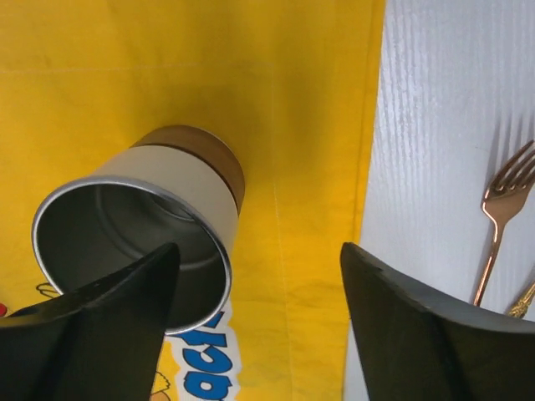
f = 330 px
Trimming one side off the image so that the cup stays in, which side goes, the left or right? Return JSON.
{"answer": "right"}
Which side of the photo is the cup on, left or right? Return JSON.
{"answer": "left"}
